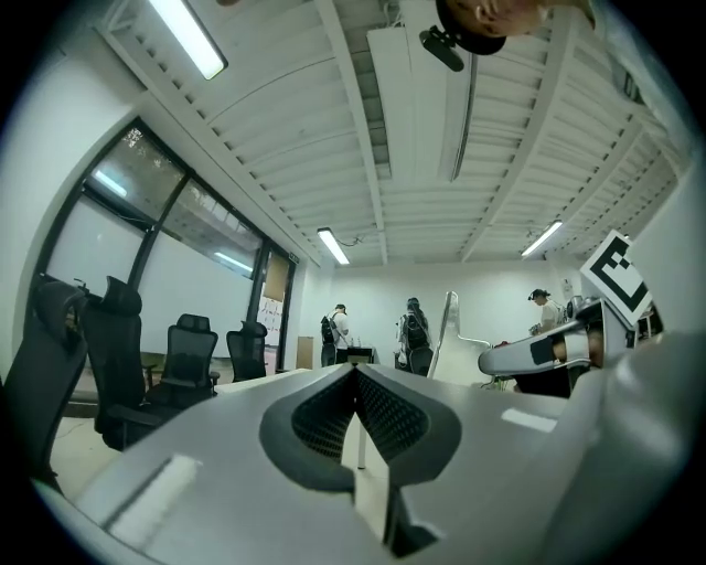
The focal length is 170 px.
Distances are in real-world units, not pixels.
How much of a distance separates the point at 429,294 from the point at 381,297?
107.0 centimetres

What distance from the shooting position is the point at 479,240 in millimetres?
2652

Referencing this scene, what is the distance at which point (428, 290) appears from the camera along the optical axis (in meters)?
3.451

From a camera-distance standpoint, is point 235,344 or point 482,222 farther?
point 482,222

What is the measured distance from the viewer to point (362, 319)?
11.756 feet

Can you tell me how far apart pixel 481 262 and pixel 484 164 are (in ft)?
8.478

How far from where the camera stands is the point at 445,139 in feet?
3.562

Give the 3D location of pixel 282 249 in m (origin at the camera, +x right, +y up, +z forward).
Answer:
(-1.388, 0.623, 3.146)

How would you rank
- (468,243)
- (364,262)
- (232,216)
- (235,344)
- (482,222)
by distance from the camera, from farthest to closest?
1. (364,262)
2. (468,243)
3. (482,222)
4. (232,216)
5. (235,344)

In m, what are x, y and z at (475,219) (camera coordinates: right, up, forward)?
(2.120, 1.069, 2.380)

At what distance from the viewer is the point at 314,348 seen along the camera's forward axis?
3.493 meters

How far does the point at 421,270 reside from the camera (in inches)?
142.92

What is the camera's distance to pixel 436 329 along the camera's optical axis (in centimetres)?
316.8

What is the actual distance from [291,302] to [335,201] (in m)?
2.101

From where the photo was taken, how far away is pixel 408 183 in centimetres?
160.5

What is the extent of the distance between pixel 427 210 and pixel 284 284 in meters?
2.895

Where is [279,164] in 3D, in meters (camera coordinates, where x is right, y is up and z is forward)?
(-0.895, 1.429, 1.704)

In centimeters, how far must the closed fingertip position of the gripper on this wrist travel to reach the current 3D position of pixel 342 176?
226.3

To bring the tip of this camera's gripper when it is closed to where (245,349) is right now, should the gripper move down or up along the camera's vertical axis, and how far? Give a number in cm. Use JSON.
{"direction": "down", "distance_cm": 60.9}

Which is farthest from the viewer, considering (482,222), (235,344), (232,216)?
(482,222)

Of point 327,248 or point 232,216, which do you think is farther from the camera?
point 327,248

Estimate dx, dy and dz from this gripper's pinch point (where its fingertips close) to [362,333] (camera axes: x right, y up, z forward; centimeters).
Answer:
(20.3, -108.7, 337.8)

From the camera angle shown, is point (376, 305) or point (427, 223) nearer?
point (427, 223)

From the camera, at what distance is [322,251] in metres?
3.829

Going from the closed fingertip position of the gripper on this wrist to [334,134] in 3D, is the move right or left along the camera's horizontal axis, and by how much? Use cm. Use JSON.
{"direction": "left", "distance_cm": 19.0}

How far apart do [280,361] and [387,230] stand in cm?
318.9

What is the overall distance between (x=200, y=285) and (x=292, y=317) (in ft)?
5.939
